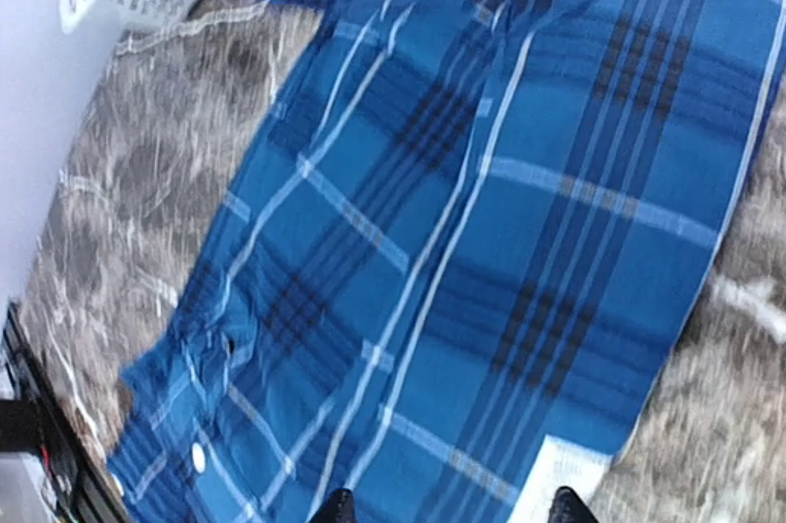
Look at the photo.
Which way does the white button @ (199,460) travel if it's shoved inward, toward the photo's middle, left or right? right
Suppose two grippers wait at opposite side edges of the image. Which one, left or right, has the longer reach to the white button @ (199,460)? right
